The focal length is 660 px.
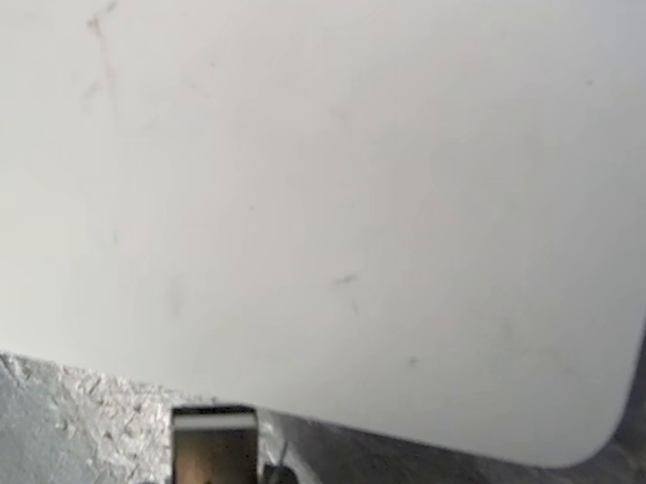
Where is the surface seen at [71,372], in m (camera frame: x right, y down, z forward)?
(-0.053, 0.025, 0.133)

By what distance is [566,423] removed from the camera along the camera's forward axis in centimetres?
11.2

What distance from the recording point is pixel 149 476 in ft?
0.426

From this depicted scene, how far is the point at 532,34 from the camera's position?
102 millimetres

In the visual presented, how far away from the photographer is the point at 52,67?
3.25 inches

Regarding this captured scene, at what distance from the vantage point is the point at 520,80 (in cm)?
10.3

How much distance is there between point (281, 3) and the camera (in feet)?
0.286

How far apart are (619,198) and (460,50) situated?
3.2cm

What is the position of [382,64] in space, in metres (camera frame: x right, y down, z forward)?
(0.008, -0.024, 0.095)

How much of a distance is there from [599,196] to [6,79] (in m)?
0.089

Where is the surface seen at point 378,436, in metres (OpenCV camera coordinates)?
(0.008, 0.030, 0.120)

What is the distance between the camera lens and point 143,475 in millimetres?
130

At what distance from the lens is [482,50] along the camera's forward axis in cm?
10.0

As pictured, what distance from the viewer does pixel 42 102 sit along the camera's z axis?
0.277 ft
